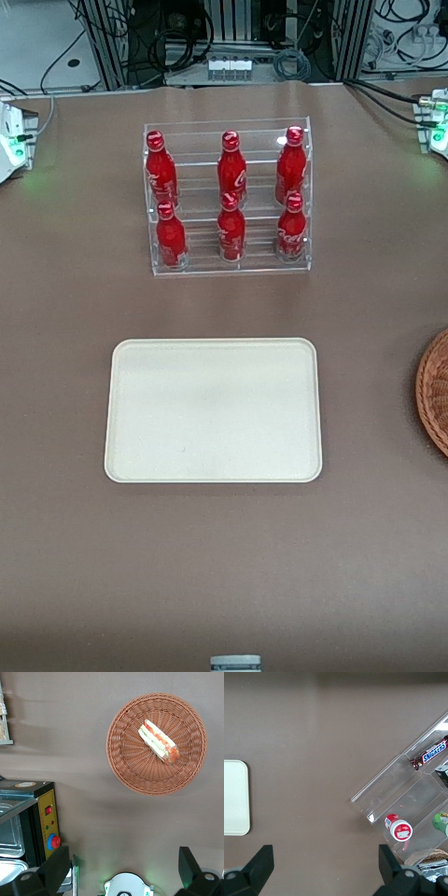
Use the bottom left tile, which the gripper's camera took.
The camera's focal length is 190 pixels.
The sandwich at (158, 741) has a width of 0.05 metres.
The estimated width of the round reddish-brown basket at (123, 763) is 0.29 metres.
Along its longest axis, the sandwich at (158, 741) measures 0.14 metres.
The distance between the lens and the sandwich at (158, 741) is 0.49 metres.
